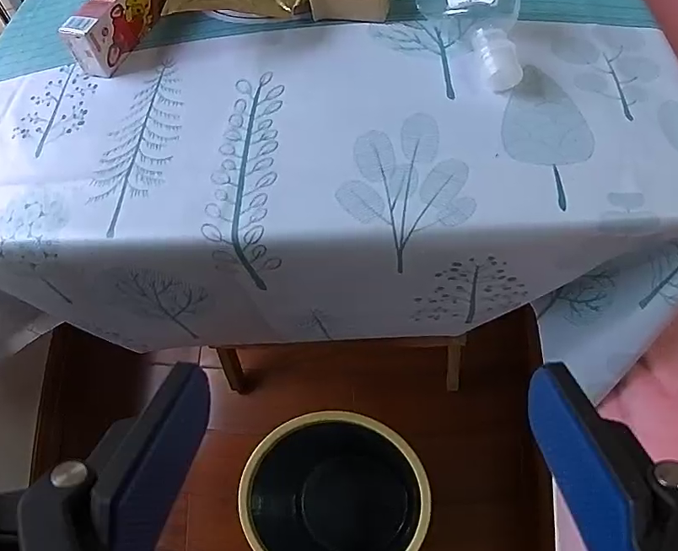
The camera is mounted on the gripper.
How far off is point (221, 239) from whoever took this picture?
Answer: 28.6cm, roughly.
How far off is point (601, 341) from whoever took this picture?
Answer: 35.9cm, roughly.
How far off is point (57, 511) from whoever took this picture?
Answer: 7.2cm, roughly.
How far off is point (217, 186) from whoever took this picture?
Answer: 30.2cm, roughly.
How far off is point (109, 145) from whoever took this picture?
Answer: 33.4cm, roughly.
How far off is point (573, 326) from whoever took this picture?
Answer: 38.9cm, roughly.
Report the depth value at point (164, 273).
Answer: It's 31.6cm away.
